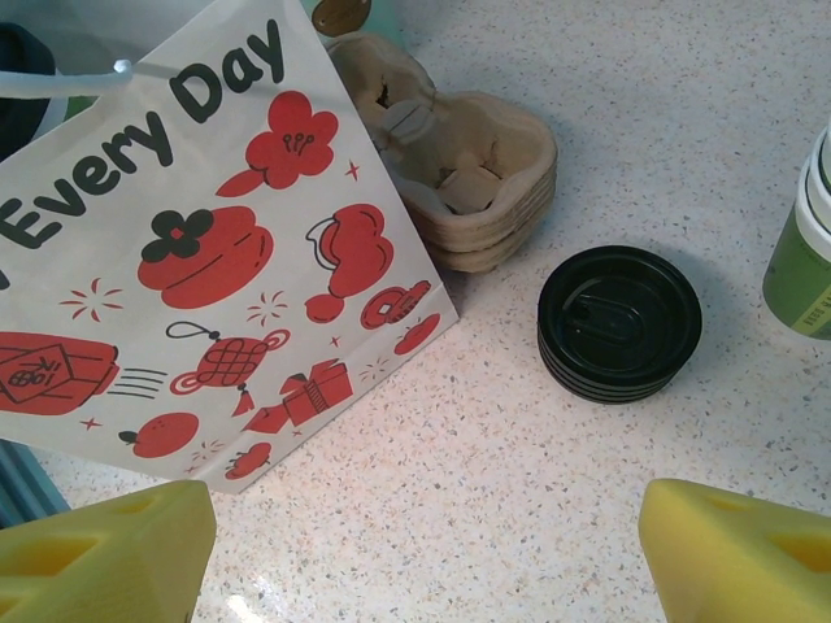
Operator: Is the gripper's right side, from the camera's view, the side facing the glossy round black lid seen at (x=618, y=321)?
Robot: Yes
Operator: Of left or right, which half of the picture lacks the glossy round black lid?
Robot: Left
